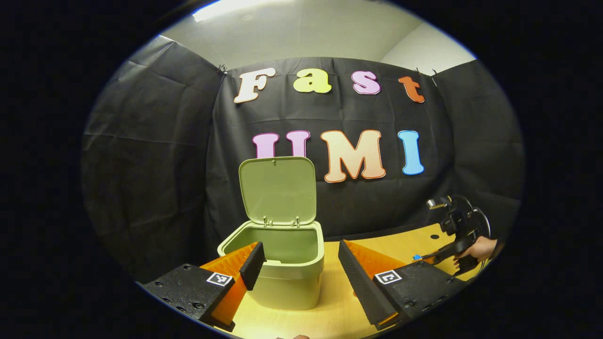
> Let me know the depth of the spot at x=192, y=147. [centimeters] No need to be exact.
62
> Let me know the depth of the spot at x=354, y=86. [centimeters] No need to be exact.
68
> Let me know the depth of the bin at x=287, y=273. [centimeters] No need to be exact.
19
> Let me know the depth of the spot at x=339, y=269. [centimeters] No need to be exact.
43
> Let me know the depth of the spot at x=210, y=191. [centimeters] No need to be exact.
75
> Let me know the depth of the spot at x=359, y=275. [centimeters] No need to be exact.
7
